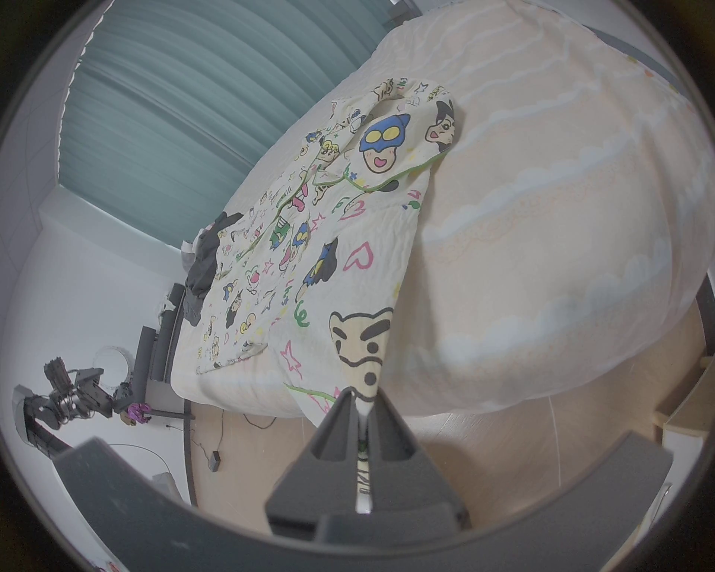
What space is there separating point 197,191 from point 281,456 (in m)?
2.28

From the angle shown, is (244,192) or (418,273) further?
(244,192)

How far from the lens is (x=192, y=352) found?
455 mm

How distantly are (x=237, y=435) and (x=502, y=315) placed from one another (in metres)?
1.48

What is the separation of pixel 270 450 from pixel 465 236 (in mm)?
1124

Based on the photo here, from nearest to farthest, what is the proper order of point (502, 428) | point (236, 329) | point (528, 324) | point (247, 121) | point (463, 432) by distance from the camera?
point (528, 324)
point (236, 329)
point (502, 428)
point (463, 432)
point (247, 121)

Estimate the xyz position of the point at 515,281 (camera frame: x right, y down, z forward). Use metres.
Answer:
(0.083, -0.003, 0.083)

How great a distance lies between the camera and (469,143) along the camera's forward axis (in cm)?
12.2

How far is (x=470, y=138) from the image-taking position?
12.2cm

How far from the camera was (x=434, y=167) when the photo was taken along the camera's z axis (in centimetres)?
13.8

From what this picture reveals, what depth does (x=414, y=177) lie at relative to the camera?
0.14m

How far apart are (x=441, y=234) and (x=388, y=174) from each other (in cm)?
7.0

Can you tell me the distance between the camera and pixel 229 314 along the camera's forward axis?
29.7 centimetres

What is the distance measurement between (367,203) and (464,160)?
0.283ft

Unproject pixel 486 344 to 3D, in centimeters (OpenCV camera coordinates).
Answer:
(6.8, 3.1, 8.8)

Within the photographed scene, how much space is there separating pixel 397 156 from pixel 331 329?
5.81 inches

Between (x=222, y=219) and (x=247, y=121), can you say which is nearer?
(x=222, y=219)

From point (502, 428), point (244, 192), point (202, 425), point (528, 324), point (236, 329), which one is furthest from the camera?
point (202, 425)

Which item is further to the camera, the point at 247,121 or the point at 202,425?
the point at 202,425

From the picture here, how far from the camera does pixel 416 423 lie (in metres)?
0.45

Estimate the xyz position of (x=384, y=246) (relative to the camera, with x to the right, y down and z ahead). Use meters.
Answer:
(0.015, -0.022, 0.104)

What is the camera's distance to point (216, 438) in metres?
1.06

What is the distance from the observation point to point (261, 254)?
0.28m
